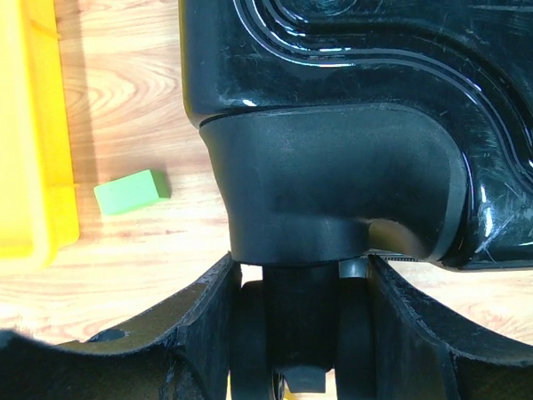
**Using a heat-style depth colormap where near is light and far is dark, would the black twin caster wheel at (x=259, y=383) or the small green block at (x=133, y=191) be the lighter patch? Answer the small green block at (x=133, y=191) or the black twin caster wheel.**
the black twin caster wheel

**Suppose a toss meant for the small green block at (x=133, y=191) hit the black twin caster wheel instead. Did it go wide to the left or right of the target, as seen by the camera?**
right

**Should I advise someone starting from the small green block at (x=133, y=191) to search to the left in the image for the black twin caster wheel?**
no

